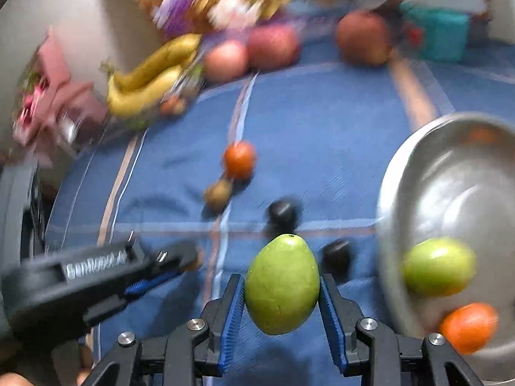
Looking at the green mango, how wide is it?
a) 4.4 centimeters b) 9.0 centimeters c) 12.7 centimeters d) 6.3 centimeters
Answer: a
From this vantage point, how far off is the steel bowl?
a) 49.6 centimeters b) 17.1 centimeters c) 24.4 centimeters d) 34.8 centimeters
Answer: b
Find the depth of the green mango.
a) 10.7 centimeters b) 22.0 centimeters
Answer: a
